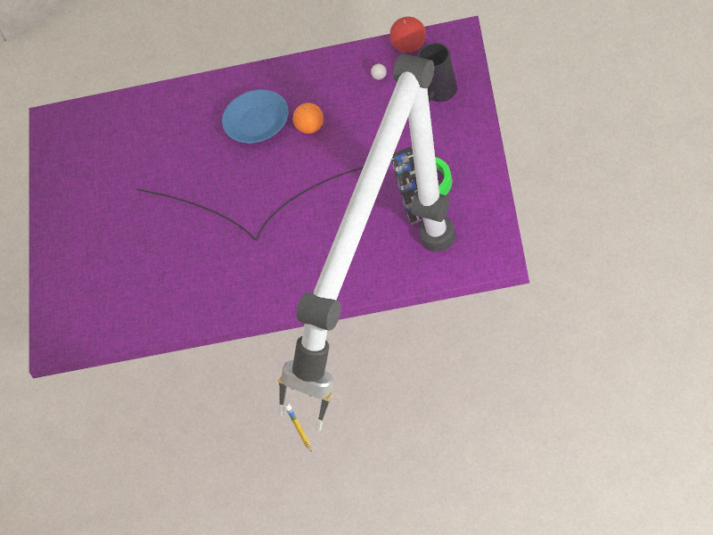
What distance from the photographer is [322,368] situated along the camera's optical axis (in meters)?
3.161

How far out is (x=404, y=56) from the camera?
130.38 inches

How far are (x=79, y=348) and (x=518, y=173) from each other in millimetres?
1427

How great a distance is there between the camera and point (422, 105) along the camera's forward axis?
3.357 meters

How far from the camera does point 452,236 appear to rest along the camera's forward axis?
362.3cm

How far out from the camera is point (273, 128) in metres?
3.887

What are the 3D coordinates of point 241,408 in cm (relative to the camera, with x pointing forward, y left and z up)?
(441.5, 27.4, -33.6)

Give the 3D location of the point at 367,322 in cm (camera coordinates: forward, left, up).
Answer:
(448.7, -2.7, -13.2)

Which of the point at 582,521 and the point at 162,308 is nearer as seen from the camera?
the point at 162,308

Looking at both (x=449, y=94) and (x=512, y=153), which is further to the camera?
(x=512, y=153)

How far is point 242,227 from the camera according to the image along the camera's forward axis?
3.759 meters

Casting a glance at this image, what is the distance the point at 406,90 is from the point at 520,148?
1455 millimetres

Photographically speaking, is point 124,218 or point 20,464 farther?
point 20,464

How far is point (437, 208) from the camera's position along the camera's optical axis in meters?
3.533

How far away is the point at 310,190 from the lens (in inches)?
149.01

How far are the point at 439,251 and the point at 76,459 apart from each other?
1245 millimetres

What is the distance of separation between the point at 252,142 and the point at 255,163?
4.5cm

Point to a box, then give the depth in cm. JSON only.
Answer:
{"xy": [405, 179], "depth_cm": 357.3}
